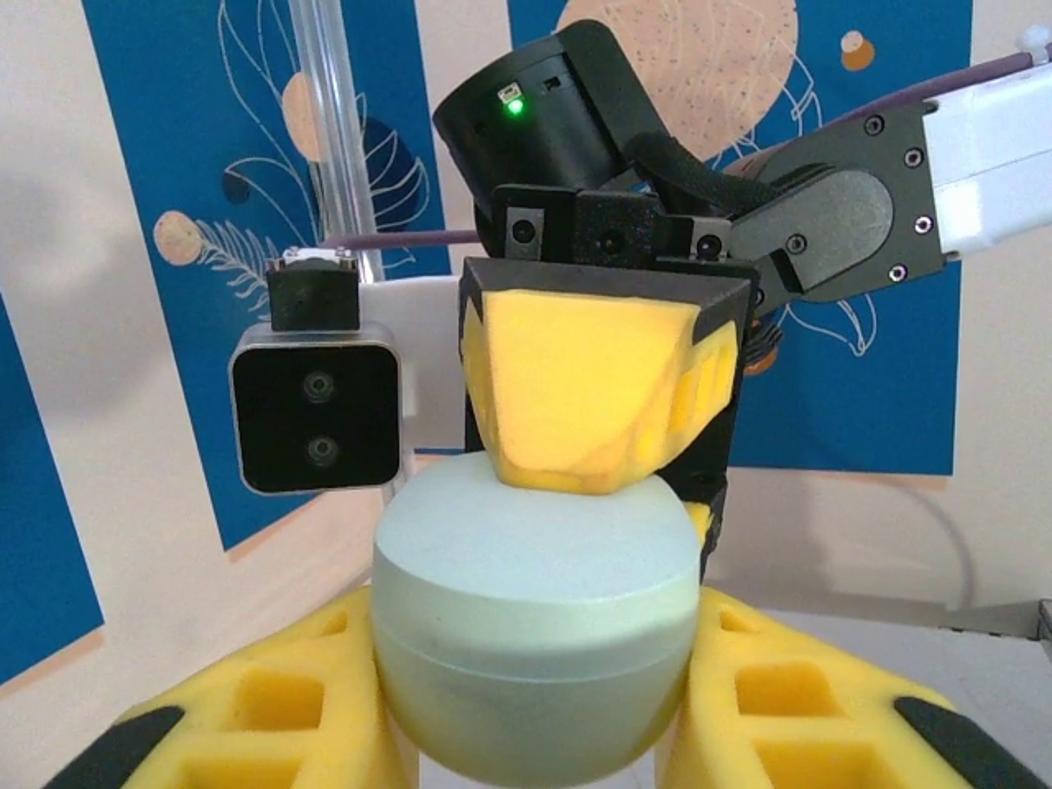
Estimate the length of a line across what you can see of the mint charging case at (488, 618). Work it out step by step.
Real span: about 3.6 cm
Endpoints: (372, 602), (691, 648)
Span in pixels = sqrt((691 - 372)^2 + (648 - 602)^2) = 322 px
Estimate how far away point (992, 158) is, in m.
0.211
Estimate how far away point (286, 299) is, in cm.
16.6
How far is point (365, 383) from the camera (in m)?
0.167
